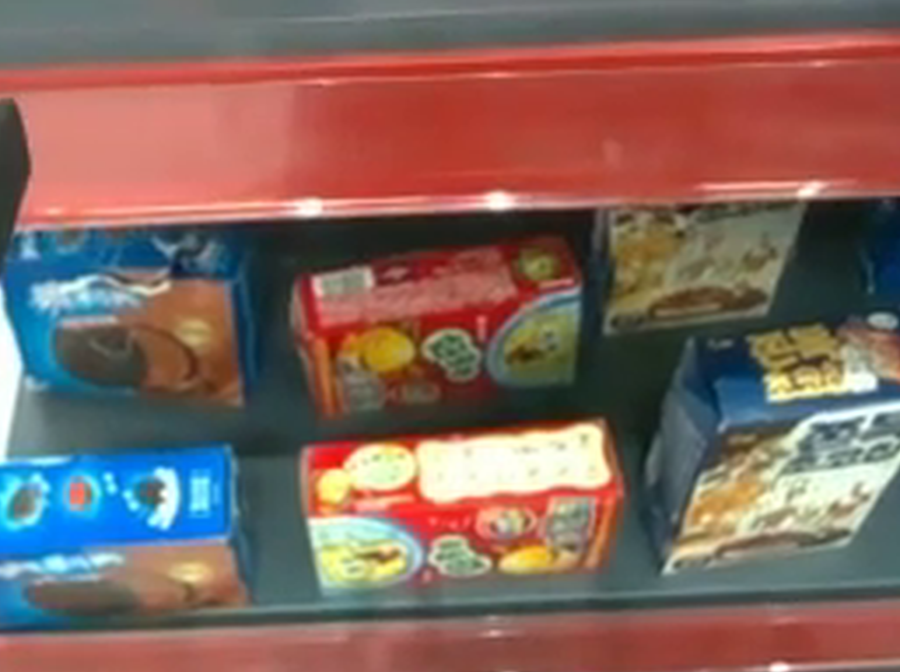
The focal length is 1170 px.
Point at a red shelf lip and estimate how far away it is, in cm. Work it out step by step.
Location: (747, 117)
Edge pixels: (463, 52), (469, 209)
Size in the image = sqrt((469 - 463)^2 + (209 - 52)^2) = 157 px
Actual size: about 3.6 cm
Distance from the camera = focal length * actual size / size in the image = 1170 * 3.6 / 157 = 26.8 cm
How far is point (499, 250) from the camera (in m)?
0.540
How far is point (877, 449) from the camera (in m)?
0.477
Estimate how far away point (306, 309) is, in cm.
54.4
